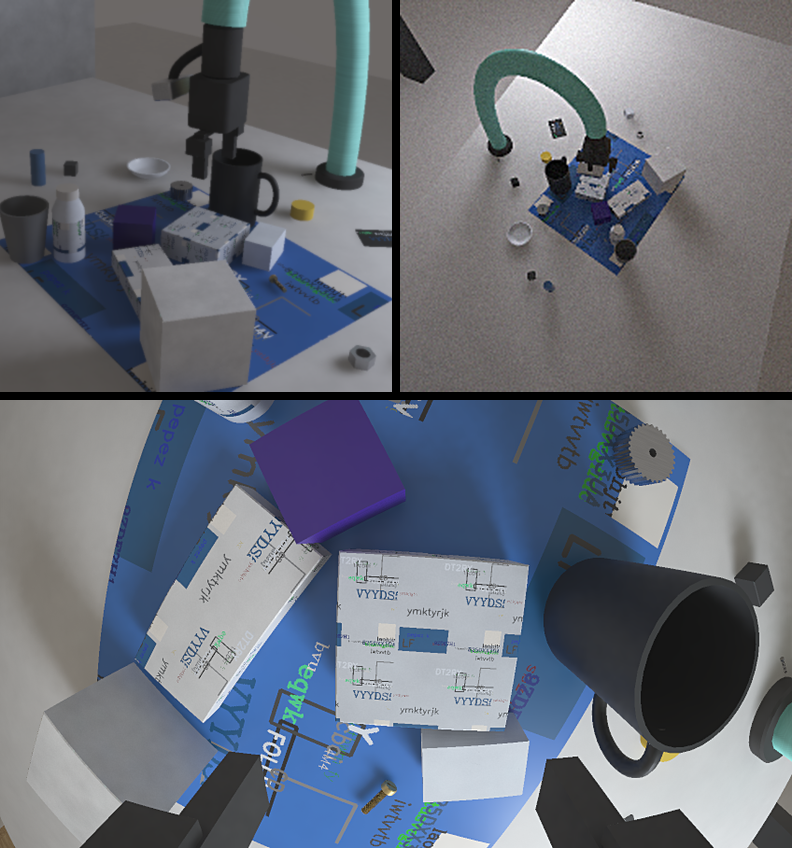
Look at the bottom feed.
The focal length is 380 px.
the block at <473, 763> depth value:
8.2 inches
distance from camera to the mug at <683, 657>:
6.7 inches
larger camera distance the bolt at <384, 790> or the surface at <384, 458>:
the bolt at <384, 790>
depth at the box at <427, 639>:
7.5 inches
the surface at <460, 701> depth estimate:
7.7 inches
the surface at <775, 818> rearward offset from the surface at <390, 555>:
27.7 inches
the gear at <643, 455> depth (from camera):
7.1 inches
estimated depth of the surface at <642, 620>:
4.9 inches
